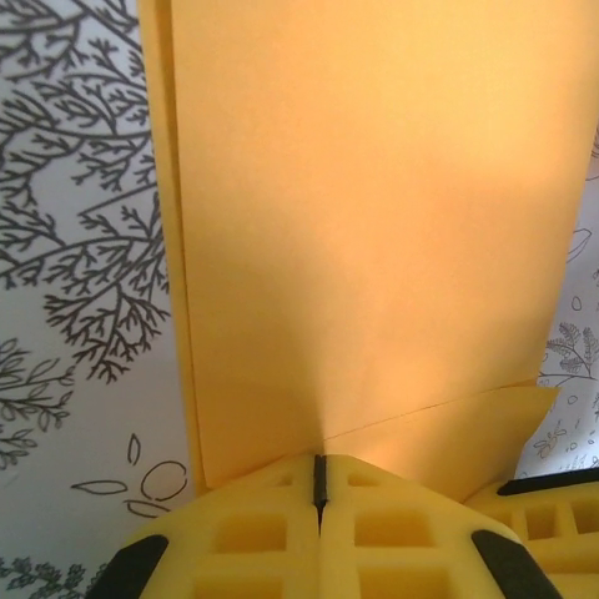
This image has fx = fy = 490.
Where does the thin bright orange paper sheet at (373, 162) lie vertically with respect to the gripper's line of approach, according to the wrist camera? Up 57mm.
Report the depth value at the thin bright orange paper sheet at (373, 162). About 81mm.
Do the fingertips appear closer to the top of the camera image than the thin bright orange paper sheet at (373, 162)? No.
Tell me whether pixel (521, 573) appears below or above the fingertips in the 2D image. Below.
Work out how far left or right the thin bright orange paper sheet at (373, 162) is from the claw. Right 9mm.
